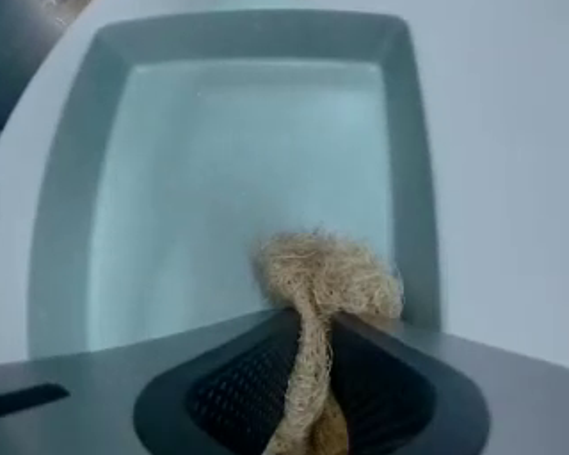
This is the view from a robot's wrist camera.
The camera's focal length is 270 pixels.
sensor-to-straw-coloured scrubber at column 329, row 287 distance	11.5 cm
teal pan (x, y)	column 72, row 215
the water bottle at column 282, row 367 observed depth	no water bottle visible
